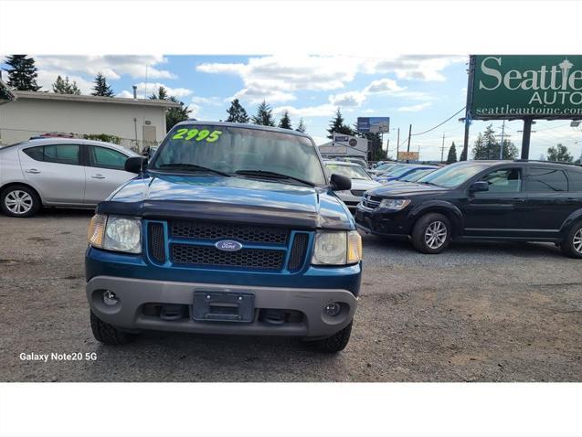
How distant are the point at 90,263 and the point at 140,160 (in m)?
1.75

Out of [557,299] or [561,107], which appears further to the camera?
[561,107]

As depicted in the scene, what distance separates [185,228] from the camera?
2624 millimetres

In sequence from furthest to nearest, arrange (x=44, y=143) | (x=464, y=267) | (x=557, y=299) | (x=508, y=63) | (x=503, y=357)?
1. (x=508, y=63)
2. (x=44, y=143)
3. (x=464, y=267)
4. (x=557, y=299)
5. (x=503, y=357)

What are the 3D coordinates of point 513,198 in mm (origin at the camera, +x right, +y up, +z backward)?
(3708, 329, -6992)

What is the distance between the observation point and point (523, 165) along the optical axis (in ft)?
23.6

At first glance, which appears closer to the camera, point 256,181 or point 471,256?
point 256,181

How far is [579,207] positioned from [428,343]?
542 centimetres

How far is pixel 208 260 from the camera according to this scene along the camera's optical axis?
2616 millimetres

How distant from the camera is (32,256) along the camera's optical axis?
18.0ft

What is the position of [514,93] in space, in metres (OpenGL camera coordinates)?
(12.56, 7.00, -23.49)

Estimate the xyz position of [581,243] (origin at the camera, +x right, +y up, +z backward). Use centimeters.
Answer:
(503, -43, -724)

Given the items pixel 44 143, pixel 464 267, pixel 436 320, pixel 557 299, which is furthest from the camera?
pixel 44 143

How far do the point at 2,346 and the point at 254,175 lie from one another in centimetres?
230

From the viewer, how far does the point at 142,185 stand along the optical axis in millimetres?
3136

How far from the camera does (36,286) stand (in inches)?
172

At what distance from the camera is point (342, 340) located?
307cm

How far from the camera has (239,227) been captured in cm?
264

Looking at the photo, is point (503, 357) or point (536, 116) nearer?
point (503, 357)

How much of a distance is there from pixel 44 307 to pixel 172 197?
6.73ft

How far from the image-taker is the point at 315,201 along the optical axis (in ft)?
10.1

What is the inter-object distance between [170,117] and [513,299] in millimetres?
61990

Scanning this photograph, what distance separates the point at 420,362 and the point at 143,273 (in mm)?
2124
